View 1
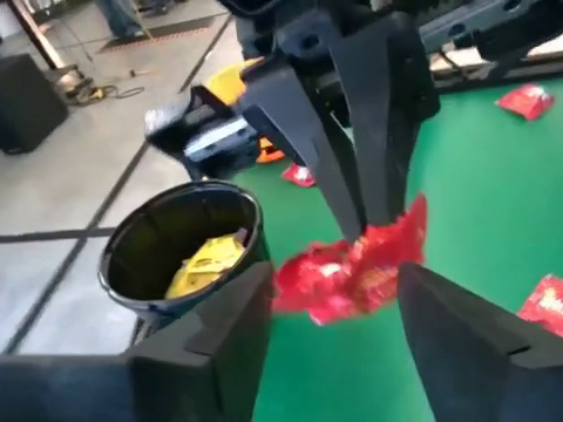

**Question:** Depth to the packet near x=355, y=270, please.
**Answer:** ~12.4 centimetres.

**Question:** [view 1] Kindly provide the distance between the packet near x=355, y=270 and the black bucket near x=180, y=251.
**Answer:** ~40.8 centimetres.

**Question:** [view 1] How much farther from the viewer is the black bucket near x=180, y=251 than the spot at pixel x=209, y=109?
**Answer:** ~31.6 centimetres.

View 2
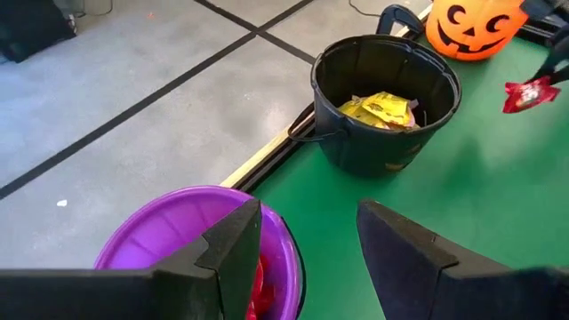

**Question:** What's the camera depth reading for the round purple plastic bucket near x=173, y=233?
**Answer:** ~28.9 centimetres.

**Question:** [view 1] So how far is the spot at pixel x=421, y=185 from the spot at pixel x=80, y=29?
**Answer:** ~577.5 centimetres.

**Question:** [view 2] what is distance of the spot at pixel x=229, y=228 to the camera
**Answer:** ~7.8 centimetres.

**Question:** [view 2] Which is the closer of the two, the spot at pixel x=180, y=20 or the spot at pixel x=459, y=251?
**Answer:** The spot at pixel x=459, y=251.

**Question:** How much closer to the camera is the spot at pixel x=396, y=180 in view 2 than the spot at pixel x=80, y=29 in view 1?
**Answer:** 462.9 centimetres.

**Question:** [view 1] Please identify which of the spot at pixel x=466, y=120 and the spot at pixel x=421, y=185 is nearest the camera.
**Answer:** The spot at pixel x=421, y=185.

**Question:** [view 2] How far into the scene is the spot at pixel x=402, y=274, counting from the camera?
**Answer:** ~7.4 centimetres.

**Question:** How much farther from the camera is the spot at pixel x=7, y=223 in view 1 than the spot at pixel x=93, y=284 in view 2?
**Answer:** 242.0 centimetres.

